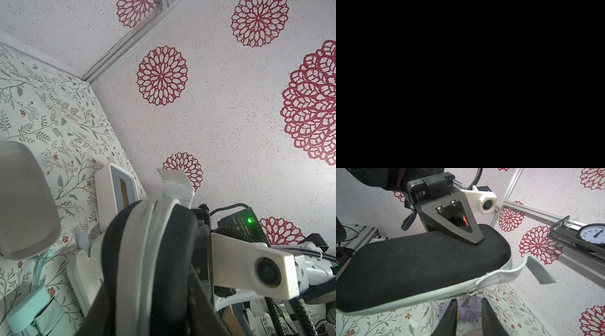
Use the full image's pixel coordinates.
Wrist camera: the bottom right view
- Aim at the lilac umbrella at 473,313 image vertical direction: Down
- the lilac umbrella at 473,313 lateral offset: Right: 0.4 inches
